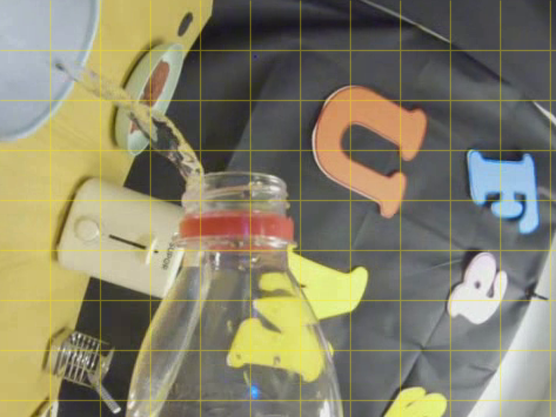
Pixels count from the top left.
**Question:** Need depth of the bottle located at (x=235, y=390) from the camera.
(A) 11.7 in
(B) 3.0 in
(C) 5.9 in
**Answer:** (B) 3.0 in

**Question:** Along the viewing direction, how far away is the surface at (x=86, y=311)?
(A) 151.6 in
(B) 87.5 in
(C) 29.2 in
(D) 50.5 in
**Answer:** (C) 29.2 in

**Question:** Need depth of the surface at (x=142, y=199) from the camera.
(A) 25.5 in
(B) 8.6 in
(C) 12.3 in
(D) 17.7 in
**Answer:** (D) 17.7 in

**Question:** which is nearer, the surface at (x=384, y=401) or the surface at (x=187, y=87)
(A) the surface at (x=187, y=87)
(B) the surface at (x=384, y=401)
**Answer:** (A) the surface at (x=187, y=87)

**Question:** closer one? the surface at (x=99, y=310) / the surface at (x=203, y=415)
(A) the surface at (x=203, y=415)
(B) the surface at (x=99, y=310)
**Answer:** (A) the surface at (x=203, y=415)

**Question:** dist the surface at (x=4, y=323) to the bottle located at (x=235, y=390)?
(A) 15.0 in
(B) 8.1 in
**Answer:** (A) 15.0 in

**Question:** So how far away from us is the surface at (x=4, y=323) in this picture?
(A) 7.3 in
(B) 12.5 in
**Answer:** (B) 12.5 in

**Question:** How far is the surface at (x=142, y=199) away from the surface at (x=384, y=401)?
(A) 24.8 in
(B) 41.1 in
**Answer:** (B) 41.1 in

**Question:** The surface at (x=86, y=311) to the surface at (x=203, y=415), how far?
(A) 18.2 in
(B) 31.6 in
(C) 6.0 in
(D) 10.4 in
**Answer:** (B) 31.6 in

